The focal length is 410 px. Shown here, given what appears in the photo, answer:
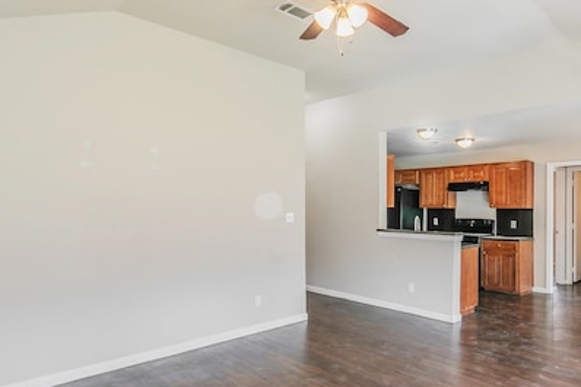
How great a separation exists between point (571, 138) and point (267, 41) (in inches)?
184

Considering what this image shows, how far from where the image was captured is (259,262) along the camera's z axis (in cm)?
450

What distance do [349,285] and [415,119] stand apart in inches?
99.4

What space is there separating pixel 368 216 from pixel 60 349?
384 cm

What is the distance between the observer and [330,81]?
526 centimetres

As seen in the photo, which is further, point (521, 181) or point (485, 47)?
point (521, 181)

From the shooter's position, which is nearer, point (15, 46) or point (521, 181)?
point (15, 46)

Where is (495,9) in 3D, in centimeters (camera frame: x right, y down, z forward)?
(167, -148, 325)

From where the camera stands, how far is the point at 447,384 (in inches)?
117

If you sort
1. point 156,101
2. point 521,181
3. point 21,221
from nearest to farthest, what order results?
point 21,221 < point 156,101 < point 521,181

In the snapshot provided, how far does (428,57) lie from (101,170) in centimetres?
339

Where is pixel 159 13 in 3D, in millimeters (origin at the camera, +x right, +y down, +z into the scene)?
(-1105, -1535, 3662)

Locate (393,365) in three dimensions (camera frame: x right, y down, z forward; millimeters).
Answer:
(899, 1494, 3385)

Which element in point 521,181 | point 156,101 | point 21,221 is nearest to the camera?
point 21,221

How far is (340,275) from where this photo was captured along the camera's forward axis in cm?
599

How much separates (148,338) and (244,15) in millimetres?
2973

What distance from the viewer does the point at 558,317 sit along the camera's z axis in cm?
476

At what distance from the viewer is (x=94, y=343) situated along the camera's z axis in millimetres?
3447

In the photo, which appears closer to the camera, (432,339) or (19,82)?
(19,82)

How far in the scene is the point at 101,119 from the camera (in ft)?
11.7

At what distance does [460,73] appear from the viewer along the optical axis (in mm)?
4595

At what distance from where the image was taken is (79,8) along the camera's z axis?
3.39 metres

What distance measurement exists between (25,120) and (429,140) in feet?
16.5
